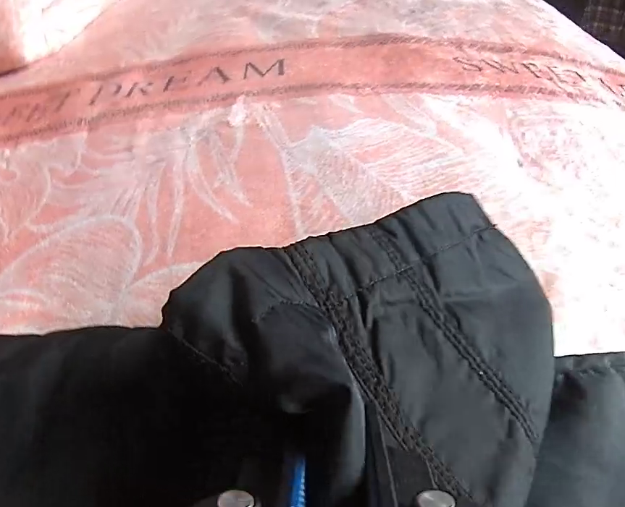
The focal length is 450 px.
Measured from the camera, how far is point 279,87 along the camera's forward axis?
377 mm

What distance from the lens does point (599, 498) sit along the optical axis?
13.6 cm

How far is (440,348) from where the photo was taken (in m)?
0.154

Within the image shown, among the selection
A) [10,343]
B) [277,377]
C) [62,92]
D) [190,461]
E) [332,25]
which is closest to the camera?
[277,377]

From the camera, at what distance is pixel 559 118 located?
357 mm

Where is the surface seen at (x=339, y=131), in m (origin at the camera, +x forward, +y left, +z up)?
(0.325, -0.019, 0.093)

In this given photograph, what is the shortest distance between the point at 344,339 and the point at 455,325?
4.4 cm

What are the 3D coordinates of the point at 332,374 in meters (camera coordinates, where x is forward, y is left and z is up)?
(0.120, -0.005, -0.034)

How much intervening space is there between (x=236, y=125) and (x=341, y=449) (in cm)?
28.4

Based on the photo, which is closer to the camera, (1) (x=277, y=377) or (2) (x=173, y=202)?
(1) (x=277, y=377)

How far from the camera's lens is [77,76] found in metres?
0.455

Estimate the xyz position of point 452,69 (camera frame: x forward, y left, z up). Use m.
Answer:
(0.410, -0.139, 0.192)

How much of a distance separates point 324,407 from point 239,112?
0.290 metres

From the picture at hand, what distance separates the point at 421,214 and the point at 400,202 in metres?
0.082

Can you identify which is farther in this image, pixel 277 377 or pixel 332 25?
pixel 332 25

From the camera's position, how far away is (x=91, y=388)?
0.170 metres

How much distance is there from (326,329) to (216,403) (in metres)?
0.053

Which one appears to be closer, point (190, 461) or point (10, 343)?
point (190, 461)

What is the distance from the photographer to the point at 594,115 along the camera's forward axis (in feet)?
1.221

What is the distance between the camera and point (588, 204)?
277mm

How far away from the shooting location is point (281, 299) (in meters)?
0.155

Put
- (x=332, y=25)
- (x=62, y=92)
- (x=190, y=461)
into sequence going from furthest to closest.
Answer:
(x=332, y=25) → (x=62, y=92) → (x=190, y=461)
